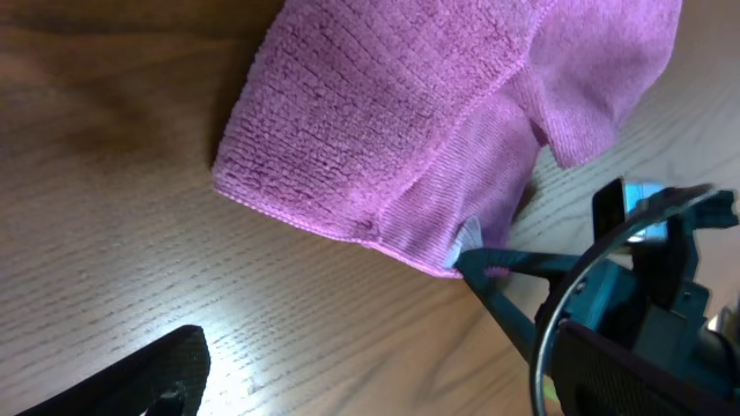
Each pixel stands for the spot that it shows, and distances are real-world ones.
Judging from the image, how far is the spot at pixel (4, 126) from the spot at pixel (160, 160)?
=> 1.7in.
Which one is less deep in the scene, the spot at pixel (509, 353) or the spot at pixel (160, 160)?
=> The spot at pixel (160, 160).
depth from camera for the spot at pixel (208, 26)
=> 5.6in.
For the spot at pixel (308, 235) and the spot at pixel (4, 126), whose distance to the camera is larger?
=> The spot at pixel (308, 235).
Please compare the spot at pixel (400, 133) and the spot at pixel (643, 79) and say which is nearer to the camera.
=> The spot at pixel (400, 133).
